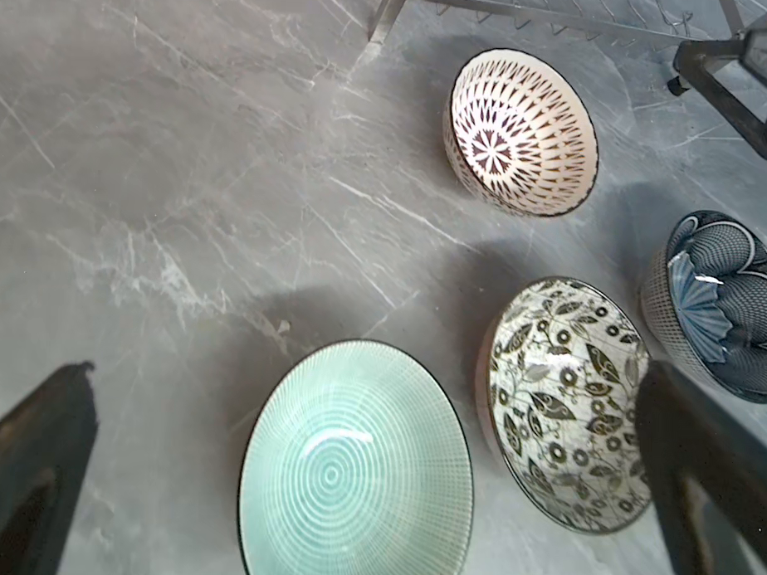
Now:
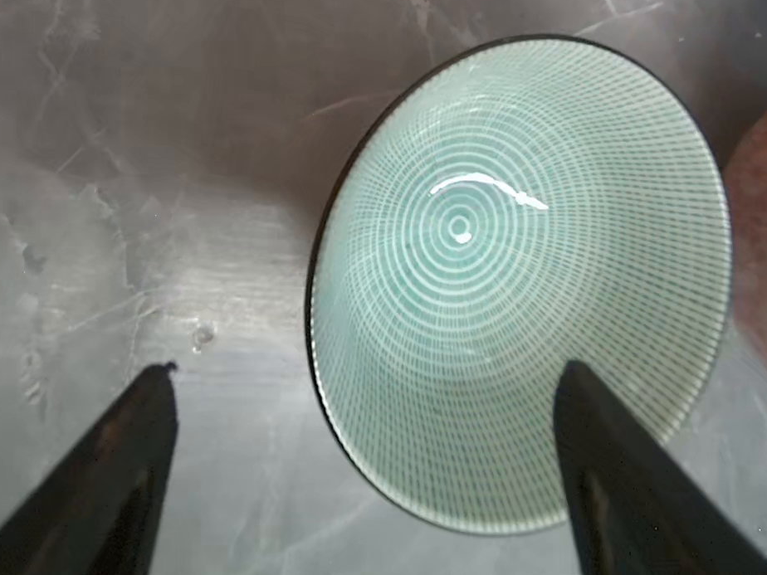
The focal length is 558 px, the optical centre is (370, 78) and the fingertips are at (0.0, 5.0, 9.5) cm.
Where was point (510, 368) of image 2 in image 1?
[380, 561]
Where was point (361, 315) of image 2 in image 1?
[280, 557]
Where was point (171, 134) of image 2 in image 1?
[145, 475]
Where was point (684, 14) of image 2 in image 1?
[434, 292]
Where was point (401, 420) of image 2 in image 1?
out of view
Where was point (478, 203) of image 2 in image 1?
[339, 454]
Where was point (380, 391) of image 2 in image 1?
out of view
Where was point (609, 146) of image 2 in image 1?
[393, 390]
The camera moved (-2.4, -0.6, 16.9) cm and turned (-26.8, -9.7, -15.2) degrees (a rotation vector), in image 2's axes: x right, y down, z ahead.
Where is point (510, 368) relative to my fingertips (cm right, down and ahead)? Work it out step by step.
Match in image 1: (380, 561)
Lens distortion: small, but non-square pixels can throw off triangulation
Depth by eye ≈ 17.4 cm
Right of the camera ≈ 4.4 cm
Down from the camera ≈ 8.5 cm
From the fingertips = (right, down, depth) - fingertips = (4.4, 8.5, 17.4) - (0.0, 5.0, 9.5) = (4.4, 3.5, 7.9) cm
Is that point where the fingertips would close? no
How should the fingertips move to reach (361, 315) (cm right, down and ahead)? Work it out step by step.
Match in image 1: (280, 557)
Lens distortion: small, but non-square pixels can throw off triangulation
Depth by eye ≈ 15.6 cm
Right of the camera ≈ -0.2 cm
Down from the camera ≈ 6.2 cm
From the fingertips = (right, down, depth) - fingertips = (-0.2, 6.2, 15.6) - (0.0, 5.0, 9.5) = (-0.2, 1.2, 6.1) cm
Is that point where the fingertips would close? no
